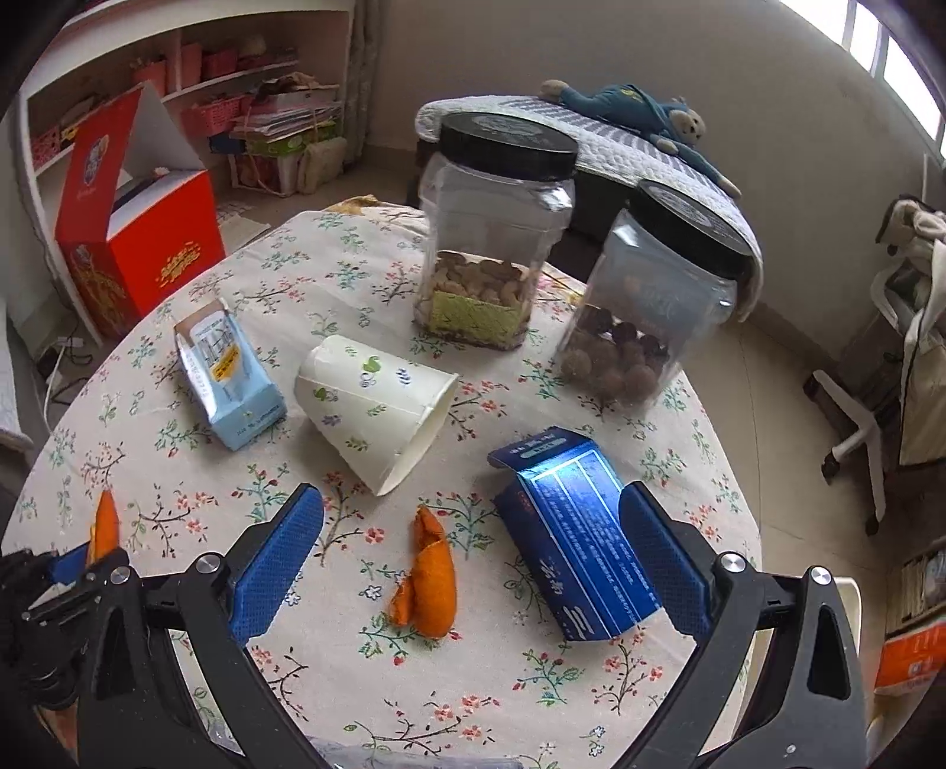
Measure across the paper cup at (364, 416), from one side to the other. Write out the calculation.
Real size ~ 6.6 cm
Edge pixels: (349, 464), (386, 353)
Size in pixels = sqrt((386 - 349)**2 + (464 - 353)**2) = 117 px
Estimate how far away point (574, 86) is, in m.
0.721
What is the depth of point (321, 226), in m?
0.354
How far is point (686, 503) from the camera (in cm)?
23.4
